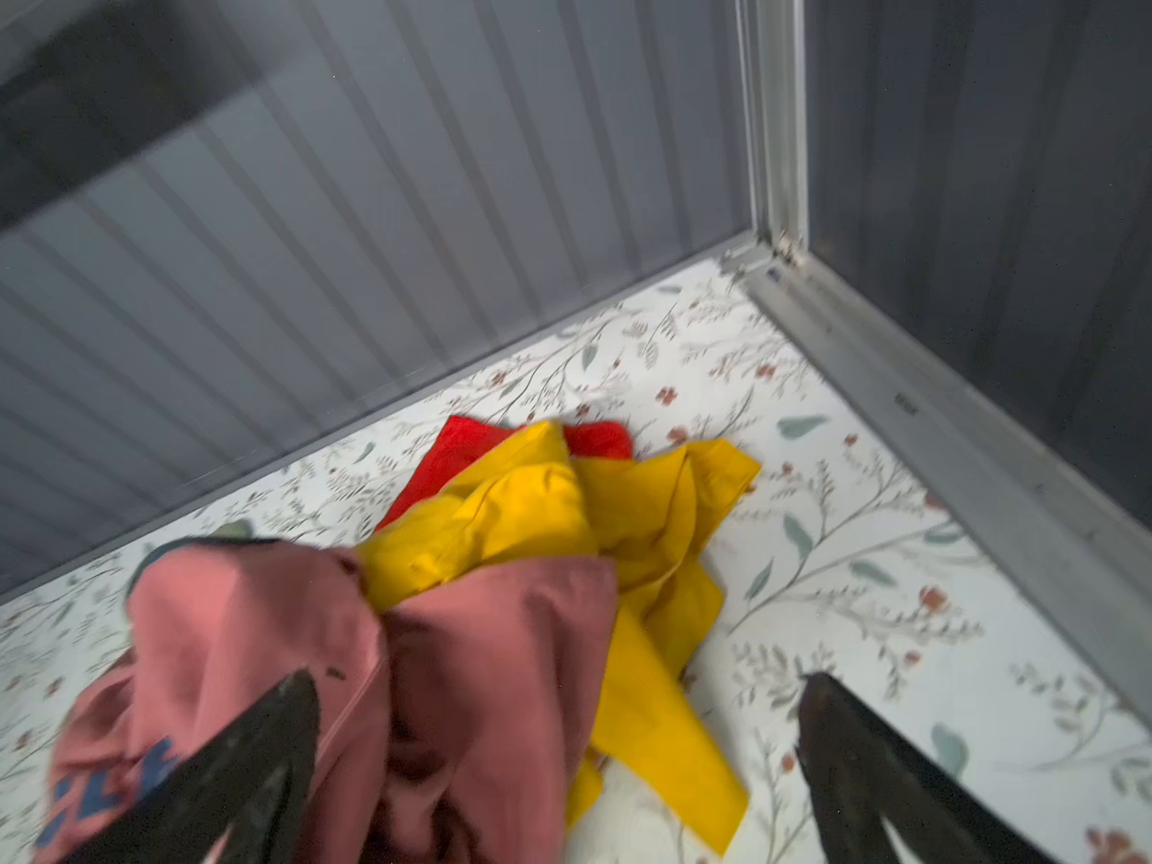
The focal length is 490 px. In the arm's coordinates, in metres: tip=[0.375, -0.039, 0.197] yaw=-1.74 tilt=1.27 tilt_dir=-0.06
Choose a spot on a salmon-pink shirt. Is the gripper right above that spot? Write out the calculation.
Salmon-pink shirt: pixel (492, 650)
Spot straight below the gripper: (698, 829)
Offset right in the picture ≈ -0.060 m
Offset up in the picture ≈ 0.048 m
Picture right, in the arm's axes = (cos(yaw), sin(yaw)) = (cos(-1.74), sin(-1.74)) = (-0.168, -0.986)
Picture up, in the arm's axes = (-sin(yaw), cos(yaw)) = (0.986, -0.168)
Move = offset right × picture right + offset up × picture up = -0.060 × (-0.168, -0.986) + 0.048 × (0.986, -0.168) = (0.057, 0.051) m
Goal = tip + move = (0.375, -0.039) + (0.057, 0.051) = (0.432, 0.012) m
Length of the move = √(0.057² + 0.051²) = 0.076 m
Lined up (within 0.02 m)? 0.076 ≥ 0.02, so no
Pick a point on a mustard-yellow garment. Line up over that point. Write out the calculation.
Mustard-yellow garment: pixel (641, 524)
Spot straight below the gripper: (698, 829)
Offset right in the picture ≈ -0.003 m
Offset up in the picture ≈ 0.133 m
Picture right, in the arm's axes = (cos(yaw), sin(yaw)) = (cos(-1.74), sin(-1.74)) = (-0.168, -0.986)
Picture up, in the arm's axes = (-sin(yaw), cos(yaw)) = (0.986, -0.168)
Move = offset right × picture right + offset up × picture up = -0.003 × (-0.168, -0.986) + 0.133 × (0.986, -0.168) = (0.132, -0.019) m
Goal = tip + move = (0.375, -0.039) + (0.132, -0.019) = (0.507, -0.058) m
Length of the move = √(0.132² + (-0.019)²) = 0.133 m
Lined up before the move (within 0.02 m)? 0.133 ≥ 0.02, so no
